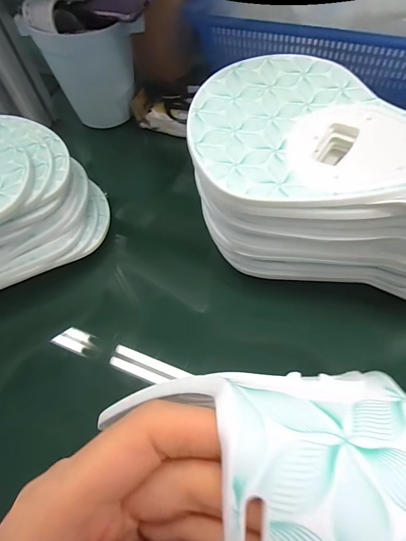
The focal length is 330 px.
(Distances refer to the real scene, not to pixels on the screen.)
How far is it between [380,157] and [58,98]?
52.0 centimetres

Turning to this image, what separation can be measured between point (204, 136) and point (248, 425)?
0.750ft

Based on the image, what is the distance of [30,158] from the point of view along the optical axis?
356 mm

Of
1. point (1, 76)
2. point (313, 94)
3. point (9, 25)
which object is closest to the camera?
point (313, 94)

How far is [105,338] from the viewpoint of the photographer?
1166mm

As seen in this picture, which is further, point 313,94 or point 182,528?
point 313,94

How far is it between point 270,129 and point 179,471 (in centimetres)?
25.8

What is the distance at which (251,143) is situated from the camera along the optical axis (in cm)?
26.8

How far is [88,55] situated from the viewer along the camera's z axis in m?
0.431

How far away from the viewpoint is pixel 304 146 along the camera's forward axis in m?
0.268

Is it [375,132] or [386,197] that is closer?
[386,197]

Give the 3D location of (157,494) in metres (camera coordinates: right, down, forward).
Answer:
(-0.014, 0.067, 0.098)

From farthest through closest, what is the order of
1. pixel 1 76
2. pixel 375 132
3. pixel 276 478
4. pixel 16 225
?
pixel 1 76
pixel 16 225
pixel 375 132
pixel 276 478

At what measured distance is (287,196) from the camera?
24.1 cm

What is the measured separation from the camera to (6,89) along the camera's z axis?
0.517 m

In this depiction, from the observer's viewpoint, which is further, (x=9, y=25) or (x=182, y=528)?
(x=9, y=25)

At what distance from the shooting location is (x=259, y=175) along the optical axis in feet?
0.829

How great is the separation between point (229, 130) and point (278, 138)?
4.1 cm

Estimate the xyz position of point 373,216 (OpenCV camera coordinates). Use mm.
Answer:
(125, -40, 241)

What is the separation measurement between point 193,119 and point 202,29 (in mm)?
370

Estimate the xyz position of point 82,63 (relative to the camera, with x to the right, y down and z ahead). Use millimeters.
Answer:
(-160, -276, 440)

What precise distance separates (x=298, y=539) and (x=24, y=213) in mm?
338

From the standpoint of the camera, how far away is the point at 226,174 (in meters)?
0.250
